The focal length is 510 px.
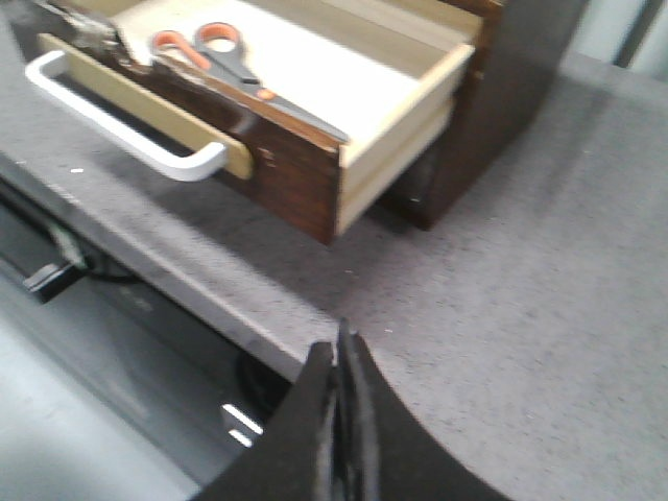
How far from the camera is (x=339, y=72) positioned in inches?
16.39

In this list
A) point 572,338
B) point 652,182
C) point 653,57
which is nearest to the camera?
point 572,338

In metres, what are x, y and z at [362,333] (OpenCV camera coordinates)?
(0.025, 0.074, 0.399)

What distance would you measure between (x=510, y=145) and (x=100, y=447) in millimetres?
1114

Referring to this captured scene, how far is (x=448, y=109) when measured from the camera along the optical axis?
0.37 m

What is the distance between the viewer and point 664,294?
1.462 feet

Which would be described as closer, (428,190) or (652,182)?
(428,190)

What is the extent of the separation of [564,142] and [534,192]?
0.340 feet

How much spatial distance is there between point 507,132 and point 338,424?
1.612ft

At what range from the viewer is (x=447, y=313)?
0.42 metres

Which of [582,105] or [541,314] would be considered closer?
[541,314]

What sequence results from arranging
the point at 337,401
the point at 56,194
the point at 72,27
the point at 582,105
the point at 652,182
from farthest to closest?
the point at 582,105
the point at 652,182
the point at 56,194
the point at 72,27
the point at 337,401

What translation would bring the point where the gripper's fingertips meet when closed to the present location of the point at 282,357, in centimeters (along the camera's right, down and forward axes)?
(-4.1, 6.0, 28.2)

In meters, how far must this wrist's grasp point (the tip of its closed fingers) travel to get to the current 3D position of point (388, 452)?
0.05

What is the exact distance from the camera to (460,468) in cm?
6.7

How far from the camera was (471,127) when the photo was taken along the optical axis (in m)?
0.41

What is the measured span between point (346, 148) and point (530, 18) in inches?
7.88

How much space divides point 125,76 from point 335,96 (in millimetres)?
149

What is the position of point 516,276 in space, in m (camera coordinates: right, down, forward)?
(0.161, 0.033, 0.448)

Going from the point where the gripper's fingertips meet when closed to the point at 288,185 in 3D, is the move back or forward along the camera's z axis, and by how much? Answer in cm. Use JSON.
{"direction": "forward", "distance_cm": 18.3}

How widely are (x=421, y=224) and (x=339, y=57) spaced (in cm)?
16.3

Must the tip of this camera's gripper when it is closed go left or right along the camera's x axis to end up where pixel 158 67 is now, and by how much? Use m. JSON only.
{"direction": "left", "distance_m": 0.105}

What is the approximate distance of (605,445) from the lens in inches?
13.93

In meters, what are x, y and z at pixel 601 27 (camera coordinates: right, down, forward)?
(0.370, -0.288, 0.708)

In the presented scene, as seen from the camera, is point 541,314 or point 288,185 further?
point 541,314

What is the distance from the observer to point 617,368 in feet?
1.29

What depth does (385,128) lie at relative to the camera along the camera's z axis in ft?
0.96
